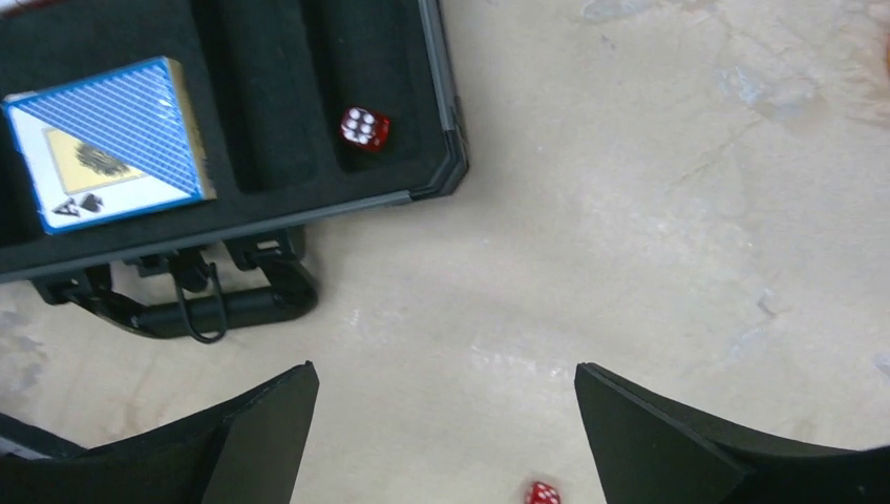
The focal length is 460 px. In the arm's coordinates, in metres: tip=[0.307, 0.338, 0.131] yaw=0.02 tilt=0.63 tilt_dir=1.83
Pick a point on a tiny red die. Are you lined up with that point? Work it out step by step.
Tiny red die: pixel (362, 125)
Spot straight below the gripper: (481, 294)
Gap right in the image ~ -0.050 m
Gap up in the image ~ 0.089 m
Image right, in the arm's axes = (cos(yaw), sin(yaw)) = (cos(0.02), sin(0.02)) = (1.000, 0.020)
Image up, in the arm's axes = (-sin(yaw), cos(yaw)) = (-0.020, 1.000)
Move = gap right * image right + gap up * image up = -0.050 * (1.000, 0.020) + 0.089 * (-0.020, 1.000) = (-0.052, 0.088) m
Target = tip + move = (0.307, 0.338) + (-0.052, 0.088) = (0.255, 0.426) m
Distance to move = sqrt((-0.052)**2 + 0.088**2) = 0.102 m
Lined up (within 0.02 m)? 0.102 >= 0.02, so no
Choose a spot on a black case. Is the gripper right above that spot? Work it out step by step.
Black case: pixel (289, 60)
Spot straight below the gripper: (481, 294)
Gap right in the image ~ -0.082 m
Gap up in the image ~ 0.118 m
Image right, in the arm's axes = (cos(yaw), sin(yaw)) = (cos(0.02), sin(0.02)) = (1.000, 0.020)
Image up, in the arm's axes = (-sin(yaw), cos(yaw)) = (-0.020, 1.000)
Move = gap right * image right + gap up * image up = -0.082 * (1.000, 0.020) + 0.118 * (-0.020, 1.000) = (-0.084, 0.116) m
Target = tip + move = (0.307, 0.338) + (-0.084, 0.116) = (0.223, 0.454) m
Distance to move = sqrt((-0.084)**2 + 0.116**2) = 0.143 m
Lined up (within 0.02 m)? 0.143 >= 0.02, so no
